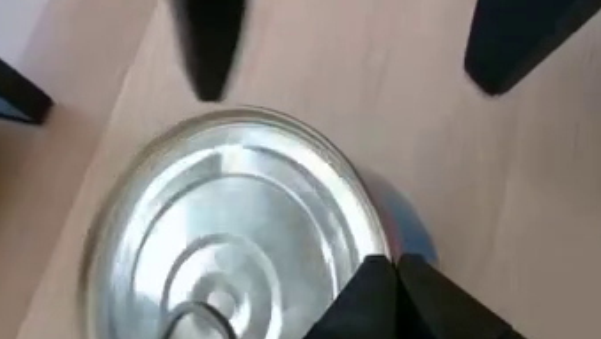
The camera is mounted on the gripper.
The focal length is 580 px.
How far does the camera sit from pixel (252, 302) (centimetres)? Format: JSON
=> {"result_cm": 12.0}
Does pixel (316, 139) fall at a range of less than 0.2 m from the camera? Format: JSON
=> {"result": true}
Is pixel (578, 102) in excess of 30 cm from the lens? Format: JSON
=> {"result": false}
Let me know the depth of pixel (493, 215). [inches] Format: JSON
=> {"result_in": 6.6}
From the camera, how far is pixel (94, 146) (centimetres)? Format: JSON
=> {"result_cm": 20.8}
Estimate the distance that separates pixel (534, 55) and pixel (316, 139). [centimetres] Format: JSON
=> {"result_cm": 4.7}
